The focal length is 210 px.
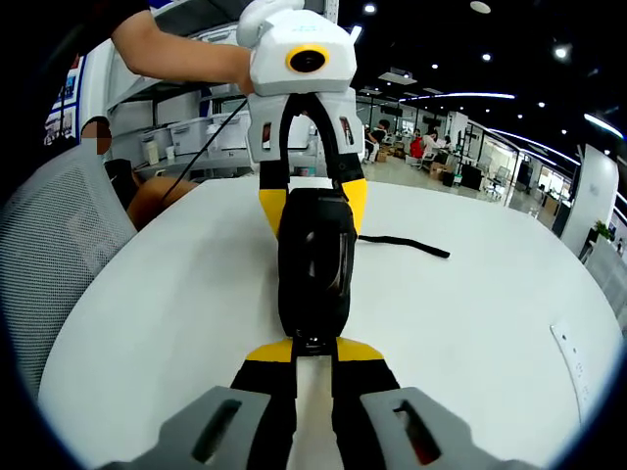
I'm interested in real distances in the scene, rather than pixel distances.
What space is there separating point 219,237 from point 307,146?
0.981m

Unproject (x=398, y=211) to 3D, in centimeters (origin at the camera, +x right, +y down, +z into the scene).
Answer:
(13.8, -5.2, 33.4)

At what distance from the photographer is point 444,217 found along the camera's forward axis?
33.7cm

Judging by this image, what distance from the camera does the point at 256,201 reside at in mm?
341

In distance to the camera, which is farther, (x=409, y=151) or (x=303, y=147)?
(x=409, y=151)

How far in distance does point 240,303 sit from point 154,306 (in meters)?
0.087

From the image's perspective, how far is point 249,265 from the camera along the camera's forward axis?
0.656 feet

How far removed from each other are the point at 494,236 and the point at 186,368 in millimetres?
486

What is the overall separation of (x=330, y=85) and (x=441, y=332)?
21.5cm

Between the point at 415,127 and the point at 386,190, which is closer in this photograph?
the point at 386,190

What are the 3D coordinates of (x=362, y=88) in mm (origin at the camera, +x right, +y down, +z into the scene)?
(1266, -4328, 4546)

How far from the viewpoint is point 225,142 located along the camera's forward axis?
3.413 ft

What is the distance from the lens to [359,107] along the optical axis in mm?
4809

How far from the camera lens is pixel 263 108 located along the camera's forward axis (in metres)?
0.136

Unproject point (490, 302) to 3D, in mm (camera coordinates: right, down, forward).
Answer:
(190, 66, 162)

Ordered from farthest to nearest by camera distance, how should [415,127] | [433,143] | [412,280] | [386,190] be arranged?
1. [415,127]
2. [433,143]
3. [386,190]
4. [412,280]

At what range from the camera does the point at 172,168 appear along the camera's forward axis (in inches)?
35.23

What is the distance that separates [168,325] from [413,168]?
5.162m

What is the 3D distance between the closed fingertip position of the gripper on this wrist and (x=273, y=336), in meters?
0.038

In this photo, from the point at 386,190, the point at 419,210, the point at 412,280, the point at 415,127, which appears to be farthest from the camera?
the point at 415,127

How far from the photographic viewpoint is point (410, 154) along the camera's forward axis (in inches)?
170.58

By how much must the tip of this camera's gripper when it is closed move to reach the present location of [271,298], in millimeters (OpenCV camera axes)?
(-43, -15, 42)

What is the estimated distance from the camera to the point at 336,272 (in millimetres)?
110

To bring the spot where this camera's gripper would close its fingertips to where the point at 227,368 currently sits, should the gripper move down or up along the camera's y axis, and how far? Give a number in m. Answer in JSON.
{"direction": "down", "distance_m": 0.022}

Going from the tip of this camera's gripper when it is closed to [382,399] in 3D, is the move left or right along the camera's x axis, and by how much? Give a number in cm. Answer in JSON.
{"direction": "right", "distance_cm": 1.7}

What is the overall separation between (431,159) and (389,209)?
193.41 inches
